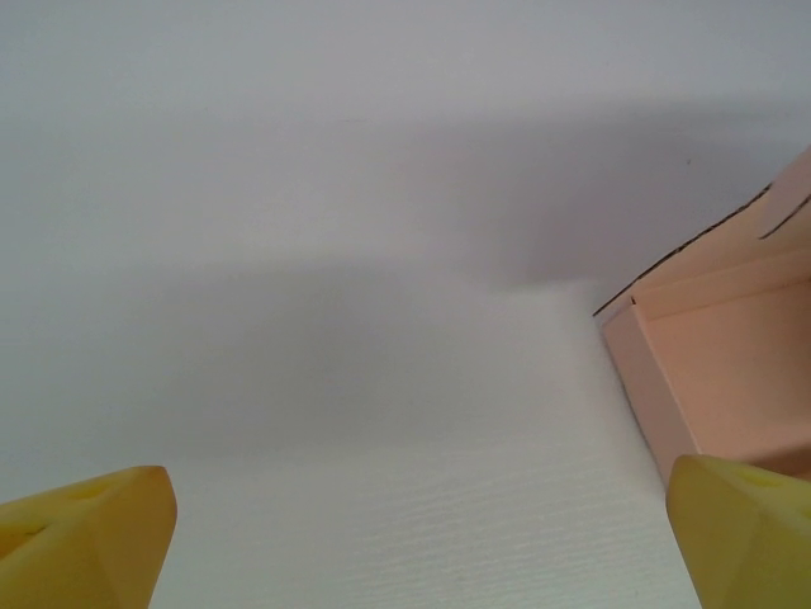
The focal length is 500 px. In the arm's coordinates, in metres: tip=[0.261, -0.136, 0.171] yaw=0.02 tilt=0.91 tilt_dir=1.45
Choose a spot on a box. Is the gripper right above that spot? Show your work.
Box: pixel (707, 333)
Where the gripper would land: (353, 516)
Offset right in the picture ≈ 0.203 m
Offset up in the picture ≈ 0.100 m
Picture right, in the arm's axes = (cos(yaw), sin(yaw)) = (cos(0.02), sin(0.02)) = (1.000, 0.020)
Picture up, in the arm's axes = (-sin(yaw), cos(yaw)) = (-0.020, 1.000)
Move = offset right × picture right + offset up × picture up = 0.203 × (1.000, 0.020) + 0.100 × (-0.020, 1.000) = (0.201, 0.104) m
Target = tip + move = (0.261, -0.136) + (0.201, 0.104) = (0.462, -0.032) m
Distance to move = √(0.201² + 0.104²) = 0.226 m
Lined up (within 0.02 m)? 0.226 ≥ 0.02, so no
